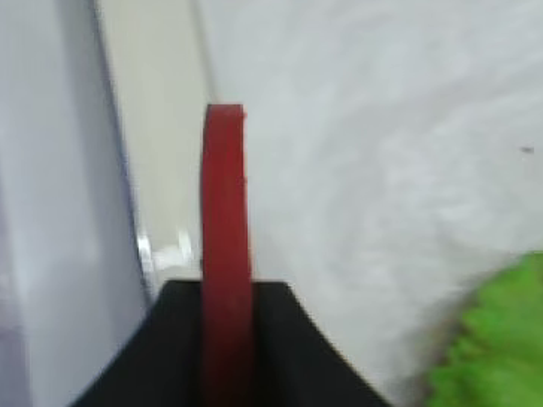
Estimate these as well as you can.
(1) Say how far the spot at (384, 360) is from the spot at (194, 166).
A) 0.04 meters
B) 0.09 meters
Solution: B
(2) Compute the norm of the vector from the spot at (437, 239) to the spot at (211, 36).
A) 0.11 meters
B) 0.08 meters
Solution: A
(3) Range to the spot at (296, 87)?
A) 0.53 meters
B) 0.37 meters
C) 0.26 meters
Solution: C
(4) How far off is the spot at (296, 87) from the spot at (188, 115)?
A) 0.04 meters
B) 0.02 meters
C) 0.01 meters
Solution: A
